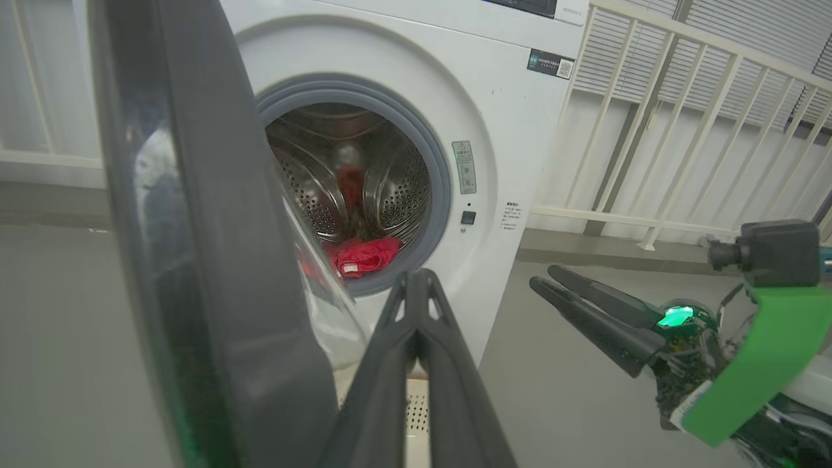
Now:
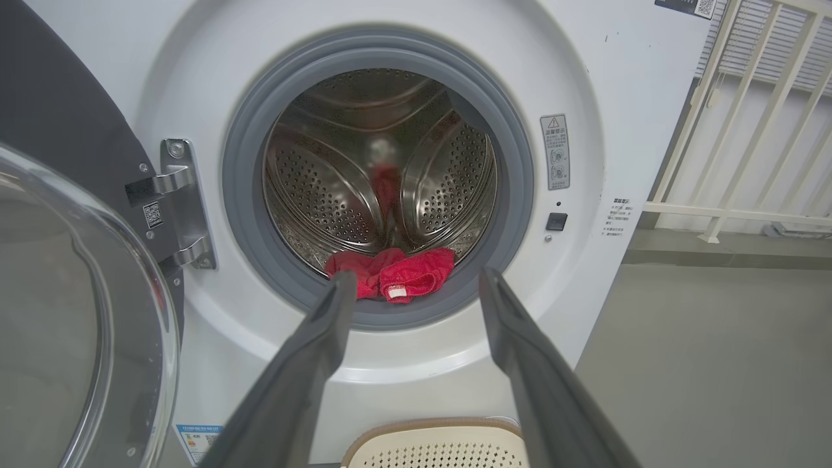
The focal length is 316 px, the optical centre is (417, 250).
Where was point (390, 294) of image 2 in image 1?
[344, 269]
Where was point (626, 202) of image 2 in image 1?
[516, 205]
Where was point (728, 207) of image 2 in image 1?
[663, 218]
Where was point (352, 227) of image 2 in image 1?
[321, 219]
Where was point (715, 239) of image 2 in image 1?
[651, 247]
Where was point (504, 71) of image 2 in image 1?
[424, 109]
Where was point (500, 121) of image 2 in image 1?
[422, 143]
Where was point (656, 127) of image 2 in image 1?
[534, 153]
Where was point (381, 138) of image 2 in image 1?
[348, 145]
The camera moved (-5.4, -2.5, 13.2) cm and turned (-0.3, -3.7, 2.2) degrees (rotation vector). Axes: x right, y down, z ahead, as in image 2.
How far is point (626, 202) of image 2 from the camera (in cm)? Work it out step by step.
Same point in image 1: (516, 205)
Lens distortion: small
Without the rotation = (516, 205) rotated by (0.3, 3.7, -2.2) degrees = (537, 198)
Parallax in x = 537 - 626 = -89 px
Pixels from centre = 537 - 417 = 120 px
Depth = (focal length * move right - pixels from centre * move ahead) / parallax = (316 * (-5.4) - 120 * 13.2) / (-89) = (-1706.4 - 1584) / (-89) = -3290.4 / (-89) = 37.0 cm
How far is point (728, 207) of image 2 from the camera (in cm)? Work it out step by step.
Same point in image 1: (663, 218)
Lens distortion: too large to triangulate
Depth ≈ 134.8 cm
